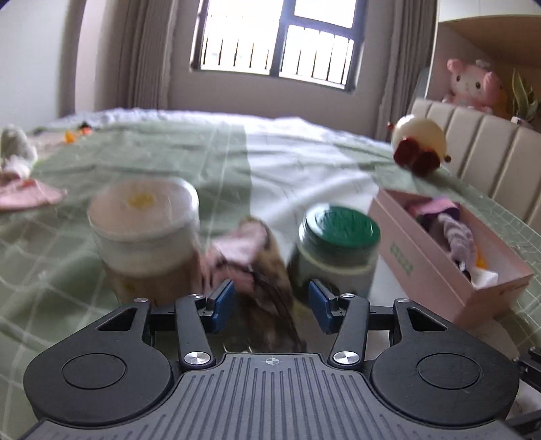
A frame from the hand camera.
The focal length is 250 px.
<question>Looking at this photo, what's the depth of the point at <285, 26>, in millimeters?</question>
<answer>1635 mm</answer>
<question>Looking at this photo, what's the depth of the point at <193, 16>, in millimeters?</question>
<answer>1478 mm</answer>
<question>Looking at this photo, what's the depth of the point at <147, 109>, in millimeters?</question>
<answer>1745 mm</answer>
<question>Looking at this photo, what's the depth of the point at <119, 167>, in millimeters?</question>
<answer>411 mm</answer>
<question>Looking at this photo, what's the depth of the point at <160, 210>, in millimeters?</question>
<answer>142 mm</answer>
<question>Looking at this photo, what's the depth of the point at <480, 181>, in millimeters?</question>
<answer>688 mm</answer>
